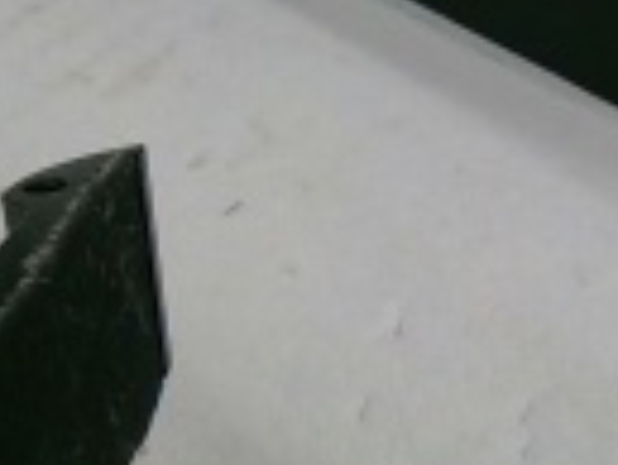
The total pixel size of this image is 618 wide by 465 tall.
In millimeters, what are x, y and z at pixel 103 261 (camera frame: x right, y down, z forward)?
(-19, 3, 99)

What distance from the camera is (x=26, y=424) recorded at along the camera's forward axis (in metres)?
0.08

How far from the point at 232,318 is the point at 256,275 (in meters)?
0.01

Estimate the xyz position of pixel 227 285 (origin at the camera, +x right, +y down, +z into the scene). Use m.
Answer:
(-0.015, 0.010, 0.198)

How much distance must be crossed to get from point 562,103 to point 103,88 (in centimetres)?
10.2

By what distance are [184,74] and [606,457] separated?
0.408 ft

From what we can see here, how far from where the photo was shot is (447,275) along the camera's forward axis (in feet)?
0.66

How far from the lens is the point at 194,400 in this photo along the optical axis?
181 millimetres

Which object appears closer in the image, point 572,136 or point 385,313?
point 385,313

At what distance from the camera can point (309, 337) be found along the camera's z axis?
19.0cm

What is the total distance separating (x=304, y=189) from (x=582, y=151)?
6.2cm

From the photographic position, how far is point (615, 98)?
234 millimetres

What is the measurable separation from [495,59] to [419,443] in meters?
0.11

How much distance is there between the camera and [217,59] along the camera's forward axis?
0.24m

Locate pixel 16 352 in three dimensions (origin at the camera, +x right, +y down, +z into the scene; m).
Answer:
(-0.022, 0.009, 0.082)

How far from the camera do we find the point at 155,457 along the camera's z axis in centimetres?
17.4

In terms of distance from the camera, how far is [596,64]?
23.2 cm

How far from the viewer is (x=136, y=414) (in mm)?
107

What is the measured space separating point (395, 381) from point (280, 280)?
0.03 metres
